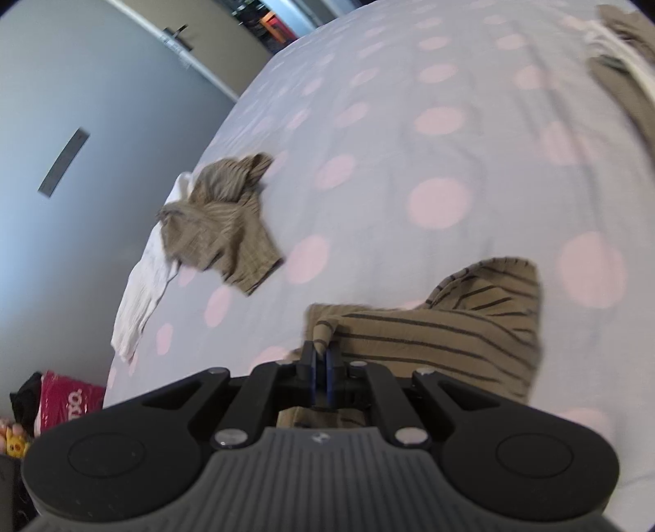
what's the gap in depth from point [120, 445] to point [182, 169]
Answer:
164.6 cm
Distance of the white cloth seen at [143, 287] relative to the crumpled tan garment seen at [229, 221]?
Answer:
36.3 cm
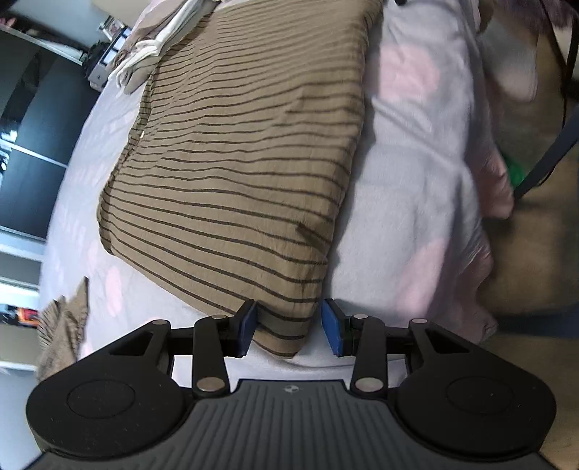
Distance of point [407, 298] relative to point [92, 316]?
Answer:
48.6 cm
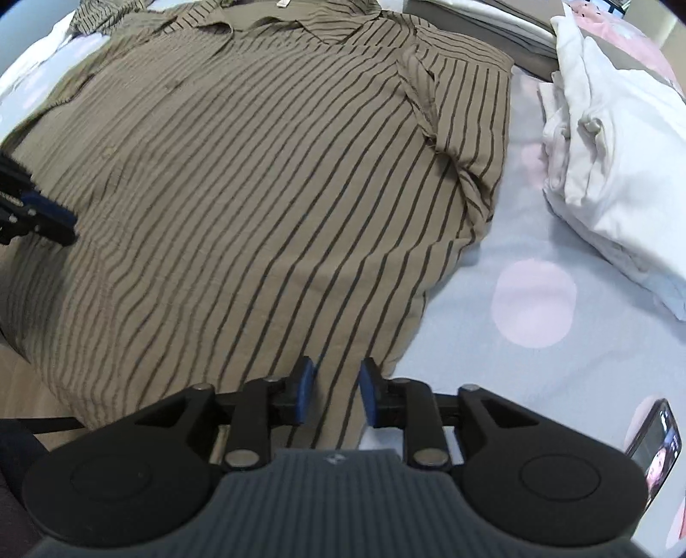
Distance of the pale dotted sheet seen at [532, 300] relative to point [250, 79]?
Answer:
30.9 cm
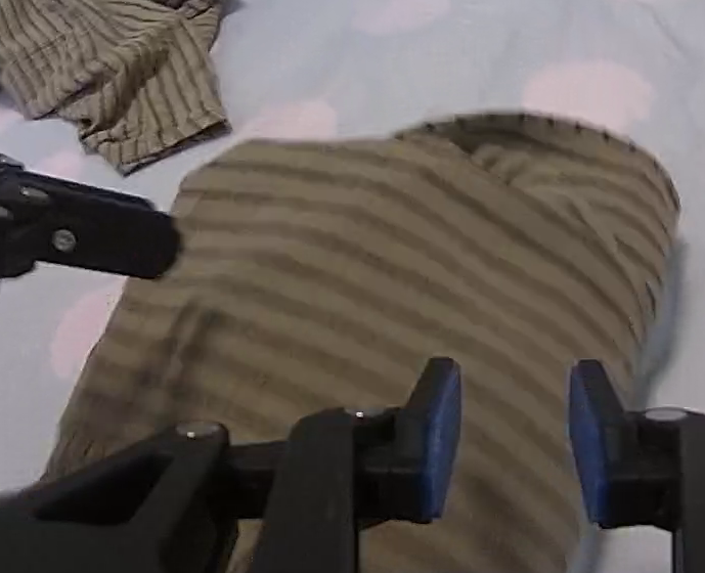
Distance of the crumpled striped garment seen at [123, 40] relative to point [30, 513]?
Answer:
56.0 cm
